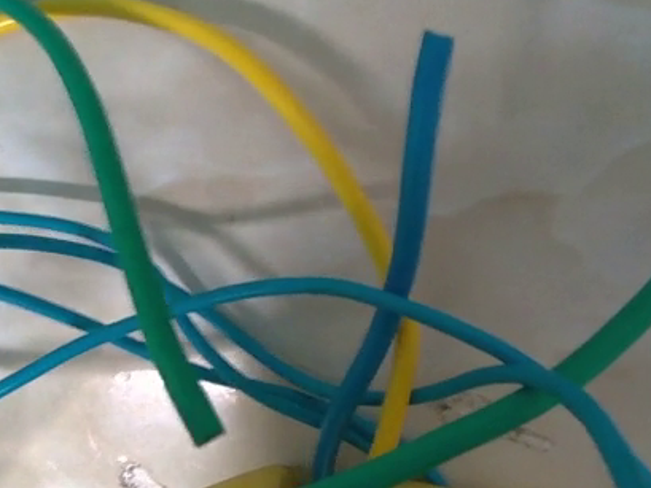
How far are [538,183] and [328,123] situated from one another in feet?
0.09

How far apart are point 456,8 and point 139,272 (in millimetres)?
45

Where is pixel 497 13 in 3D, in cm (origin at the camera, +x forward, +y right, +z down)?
(6.9, 1.9, -2.5)

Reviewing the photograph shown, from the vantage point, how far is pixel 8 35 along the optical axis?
0.274 ft

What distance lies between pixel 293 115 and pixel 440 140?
0.058 ft

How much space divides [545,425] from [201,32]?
2.56 inches

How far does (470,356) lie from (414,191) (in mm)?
23

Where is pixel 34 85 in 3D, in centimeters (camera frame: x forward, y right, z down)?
(8.4, -3.9, -2.1)

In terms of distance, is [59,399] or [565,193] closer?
[565,193]

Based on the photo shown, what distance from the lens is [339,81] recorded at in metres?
0.07

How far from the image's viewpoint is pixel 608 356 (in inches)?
2.84

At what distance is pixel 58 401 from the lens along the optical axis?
0.10m

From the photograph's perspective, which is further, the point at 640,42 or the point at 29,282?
the point at 29,282

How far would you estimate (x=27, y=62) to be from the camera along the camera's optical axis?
8.4 centimetres

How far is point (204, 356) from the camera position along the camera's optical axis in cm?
8.7

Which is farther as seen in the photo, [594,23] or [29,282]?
[29,282]

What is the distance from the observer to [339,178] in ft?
0.25

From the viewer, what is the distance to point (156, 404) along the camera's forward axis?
93 mm

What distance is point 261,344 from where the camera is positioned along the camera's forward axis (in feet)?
0.28

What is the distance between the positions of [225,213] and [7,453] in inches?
2.29

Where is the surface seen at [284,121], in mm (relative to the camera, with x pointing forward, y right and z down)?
(77, -5, -15)
